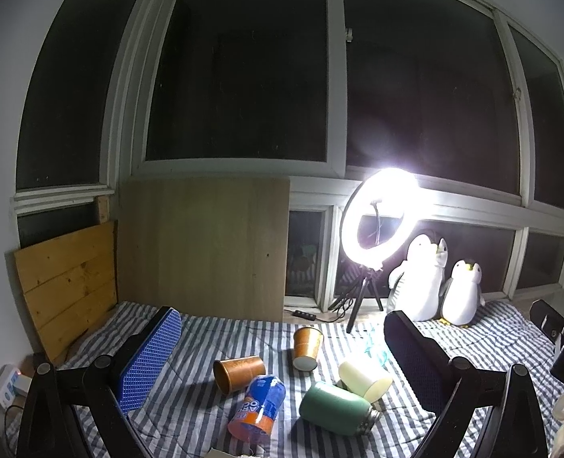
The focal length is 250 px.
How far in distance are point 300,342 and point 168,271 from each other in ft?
1.45

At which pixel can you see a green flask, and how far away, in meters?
(336, 408), 0.305 meters

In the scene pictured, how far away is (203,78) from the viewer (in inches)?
26.72

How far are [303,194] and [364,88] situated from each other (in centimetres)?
41.5

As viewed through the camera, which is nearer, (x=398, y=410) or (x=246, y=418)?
(x=246, y=418)

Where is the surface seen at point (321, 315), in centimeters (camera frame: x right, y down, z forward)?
(12.6, 27.5, 74.4)

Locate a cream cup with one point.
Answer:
[364,380]

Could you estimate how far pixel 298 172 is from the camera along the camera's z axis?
0.70 meters

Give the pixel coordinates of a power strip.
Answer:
[9, 384]

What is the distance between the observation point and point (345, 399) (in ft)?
1.04

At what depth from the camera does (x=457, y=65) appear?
63.1 centimetres

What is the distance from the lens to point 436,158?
27.93 inches

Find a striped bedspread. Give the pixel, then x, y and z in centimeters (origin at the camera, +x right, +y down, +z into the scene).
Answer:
[201,424], at (-13.6, 33.0, 30.4)

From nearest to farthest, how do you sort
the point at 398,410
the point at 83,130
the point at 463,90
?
1. the point at 398,410
2. the point at 83,130
3. the point at 463,90

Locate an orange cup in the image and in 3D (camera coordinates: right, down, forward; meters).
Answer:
(238, 373), at (-0.078, 0.260, 0.387)

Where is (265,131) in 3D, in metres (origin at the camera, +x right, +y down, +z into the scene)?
(-0.049, -0.292, 0.702)

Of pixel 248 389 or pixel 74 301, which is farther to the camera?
pixel 74 301

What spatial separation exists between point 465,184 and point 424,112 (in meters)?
0.30

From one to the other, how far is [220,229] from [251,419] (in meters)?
0.50

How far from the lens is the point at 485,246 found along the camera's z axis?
0.76m

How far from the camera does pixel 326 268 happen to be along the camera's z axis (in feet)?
2.49

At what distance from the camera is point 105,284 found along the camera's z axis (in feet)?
2.06
